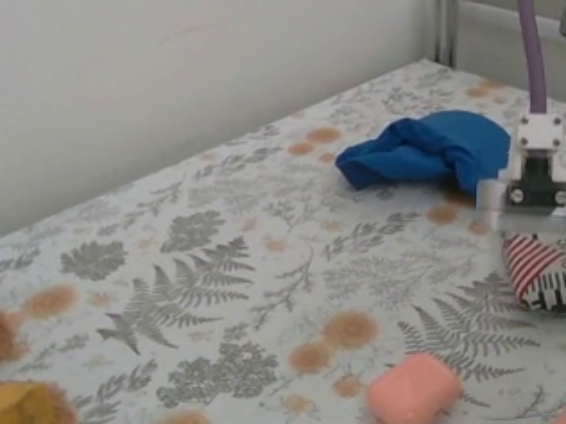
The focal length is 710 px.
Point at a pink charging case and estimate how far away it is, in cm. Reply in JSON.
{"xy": [421, 387], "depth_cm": 45.7}
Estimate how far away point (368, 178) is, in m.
0.704
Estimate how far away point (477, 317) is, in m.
0.543
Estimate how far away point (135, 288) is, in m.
0.593
